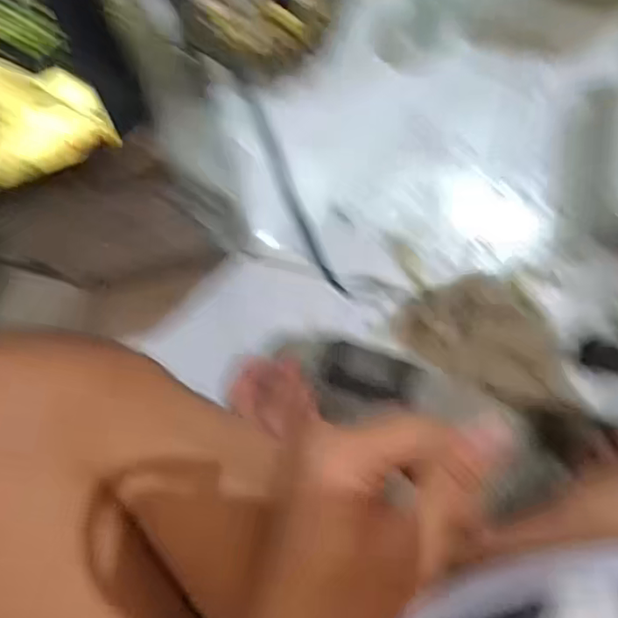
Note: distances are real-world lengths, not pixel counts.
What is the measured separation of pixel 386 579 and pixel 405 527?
0.02 metres

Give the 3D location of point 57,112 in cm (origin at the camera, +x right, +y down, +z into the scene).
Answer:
(-10.6, -8.3, 23.7)

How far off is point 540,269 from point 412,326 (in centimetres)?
11.0

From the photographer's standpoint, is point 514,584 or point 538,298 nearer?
point 514,584

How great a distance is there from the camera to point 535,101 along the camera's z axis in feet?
1.51

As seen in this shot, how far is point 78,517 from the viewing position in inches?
9.57

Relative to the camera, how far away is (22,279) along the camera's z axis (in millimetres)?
498

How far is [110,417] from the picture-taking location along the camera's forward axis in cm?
27.4

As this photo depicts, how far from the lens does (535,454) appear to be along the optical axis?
1.303 feet

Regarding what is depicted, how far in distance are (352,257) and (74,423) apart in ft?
0.88

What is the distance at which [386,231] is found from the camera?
468 millimetres

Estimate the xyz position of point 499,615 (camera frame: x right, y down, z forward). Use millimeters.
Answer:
(86, 139, 256)

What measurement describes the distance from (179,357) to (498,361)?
25.4 cm

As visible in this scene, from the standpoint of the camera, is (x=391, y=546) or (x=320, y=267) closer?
(x=391, y=546)

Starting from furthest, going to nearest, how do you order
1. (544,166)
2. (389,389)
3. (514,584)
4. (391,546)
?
(544,166), (389,389), (514,584), (391,546)

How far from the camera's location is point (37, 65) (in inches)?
8.92

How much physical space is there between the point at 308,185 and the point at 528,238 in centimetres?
18.3

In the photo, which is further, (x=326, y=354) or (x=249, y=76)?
(x=249, y=76)

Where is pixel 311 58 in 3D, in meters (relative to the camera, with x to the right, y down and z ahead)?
(0.002, -0.209, 0.470)

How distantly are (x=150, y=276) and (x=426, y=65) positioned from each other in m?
0.30

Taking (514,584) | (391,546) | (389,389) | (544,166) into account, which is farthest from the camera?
(544,166)

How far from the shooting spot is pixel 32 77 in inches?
9.01

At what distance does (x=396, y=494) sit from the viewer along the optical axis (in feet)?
0.70
